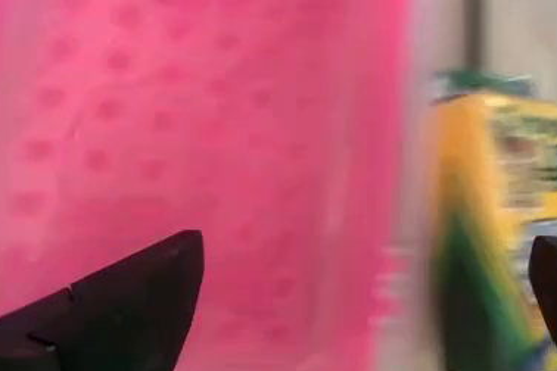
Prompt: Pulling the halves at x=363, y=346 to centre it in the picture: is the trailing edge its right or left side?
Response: Right.

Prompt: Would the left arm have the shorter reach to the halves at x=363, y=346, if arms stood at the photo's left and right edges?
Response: No.

